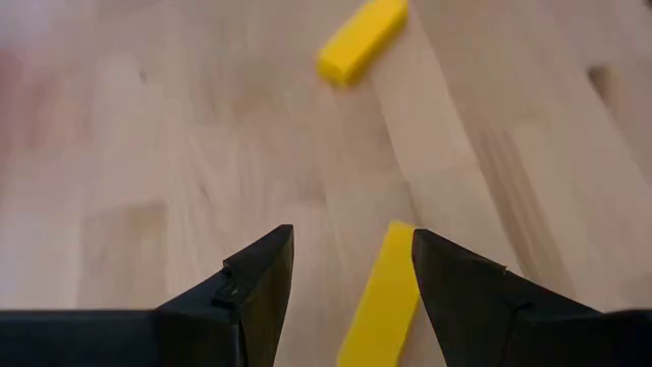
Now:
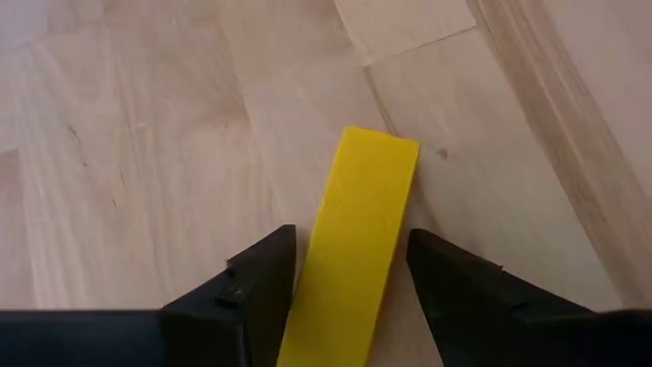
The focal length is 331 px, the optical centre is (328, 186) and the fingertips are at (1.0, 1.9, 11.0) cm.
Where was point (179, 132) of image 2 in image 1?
[279, 204]
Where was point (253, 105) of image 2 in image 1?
[330, 194]
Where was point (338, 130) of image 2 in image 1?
[384, 219]
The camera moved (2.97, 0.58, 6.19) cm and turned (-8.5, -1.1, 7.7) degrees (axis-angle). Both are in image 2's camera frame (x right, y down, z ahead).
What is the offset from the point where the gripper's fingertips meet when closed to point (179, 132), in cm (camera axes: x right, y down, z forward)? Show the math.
In image 1: (279, 204)
Lens distortion: small
With the camera's turn undone = (279, 204) rotated by (8.5, 1.1, -7.7) degrees = (285, 161)
Shift in x = 285 - 179 = 106 px
Pixels from centre = 285 - 328 = -43 px
Depth = (focal length × move right - pixels from centre × move ahead) / shift = (331 × 2.97 - (-43) × 6.19) / 106 = (983.07 - (-266.17)) / 106 = 1249.24 / 106 = 11.8 cm
Right of the camera = (x - centre x) × depth / focal length = (179 - 328) × 11.8 / 331 = -5.3 cm
Down from the camera = (y - centre y) × depth / focal length = (132 - 186) × 11.8 / 331 = -1.9 cm
Offset = (right, down, depth) - fingertips = (-5.3, -1.9, 11.8) - (1.0, 1.9, 11.0) = (-6.3, -3.8, 0.8) cm
If I closed now, would that point be between the fingertips? no
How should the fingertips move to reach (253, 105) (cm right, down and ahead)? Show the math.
In image 1: (330, 194)
Lens distortion: small
With the camera's turn undone = (330, 194) rotated by (8.5, 1.1, -7.7) degrees = (334, 144)
Shift in x = 334 - 253 = 81 px
Pixels from centre = 334 - 328 = 6 px
Depth = (focal length × move right - pixels from centre × move ahead) / shift = (331 × 2.97 - 6 × 6.19) / 81 = (983.07 - 37.14) / 81 = 945.93 / 81 = 11.7 cm
Right of the camera = (x - centre x) × depth / focal length = (253 - 328) × 11.7 / 331 = -2.7 cm
Down from the camera = (y - centre y) × depth / focal length = (105 - 186) × 11.7 / 331 = -2.9 cm
Offset = (right, down, depth) - fingertips = (-2.7, -2.9, 11.7) - (1.0, 1.9, 11.0) = (-3.7, -4.8, 0.7) cm
If I closed now, would that point be between the fingertips? no
